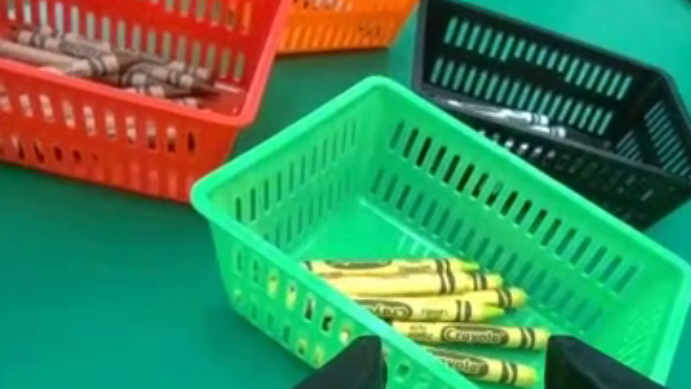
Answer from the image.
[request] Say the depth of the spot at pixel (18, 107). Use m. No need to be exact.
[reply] 0.23 meters.
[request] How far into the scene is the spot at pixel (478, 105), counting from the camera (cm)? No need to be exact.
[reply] 36 centimeters.
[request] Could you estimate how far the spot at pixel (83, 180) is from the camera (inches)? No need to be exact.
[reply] 10 inches.
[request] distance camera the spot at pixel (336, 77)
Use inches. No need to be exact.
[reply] 14 inches.
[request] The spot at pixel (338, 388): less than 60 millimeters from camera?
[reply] No.
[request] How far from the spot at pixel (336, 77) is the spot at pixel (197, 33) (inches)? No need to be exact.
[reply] 3 inches.
